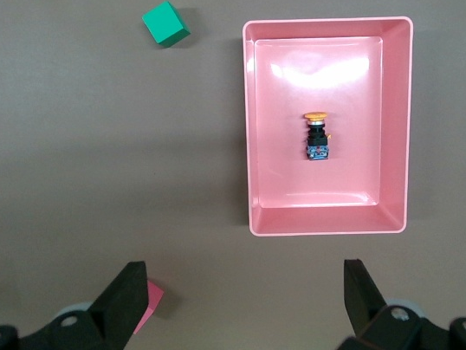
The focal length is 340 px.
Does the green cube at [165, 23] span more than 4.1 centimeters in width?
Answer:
Yes.
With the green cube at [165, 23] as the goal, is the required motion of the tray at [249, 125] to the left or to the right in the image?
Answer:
Left.
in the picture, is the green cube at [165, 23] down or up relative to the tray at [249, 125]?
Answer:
Up.
